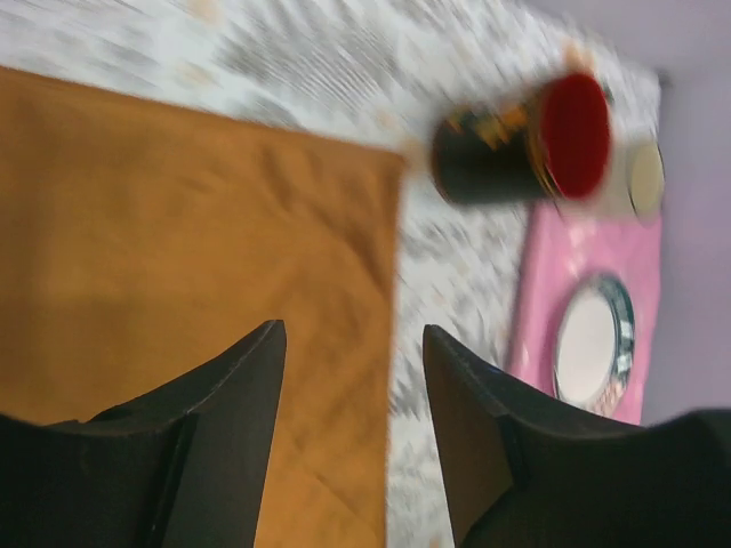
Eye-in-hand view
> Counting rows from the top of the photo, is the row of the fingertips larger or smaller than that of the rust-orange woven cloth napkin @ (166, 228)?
larger
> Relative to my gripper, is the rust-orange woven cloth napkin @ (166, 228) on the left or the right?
left
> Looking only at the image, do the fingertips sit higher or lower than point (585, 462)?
higher
